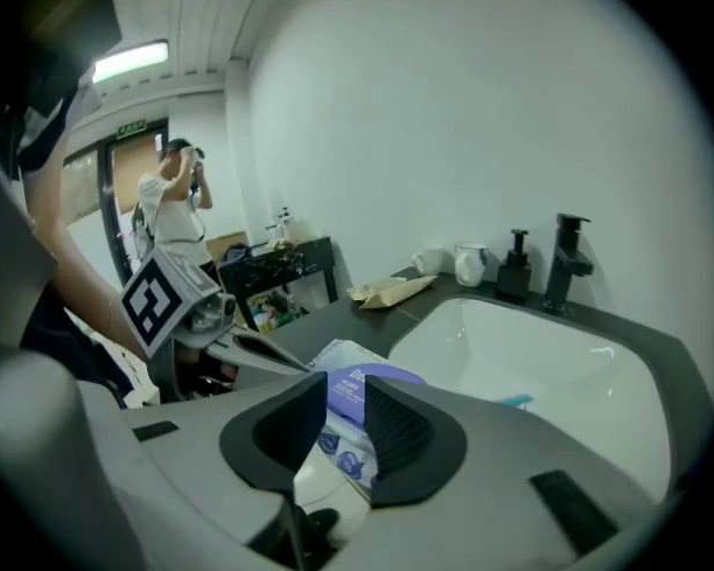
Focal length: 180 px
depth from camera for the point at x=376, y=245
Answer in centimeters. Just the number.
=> 62.9
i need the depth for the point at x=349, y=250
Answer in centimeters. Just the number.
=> 74.5
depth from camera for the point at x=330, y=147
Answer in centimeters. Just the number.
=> 60.1
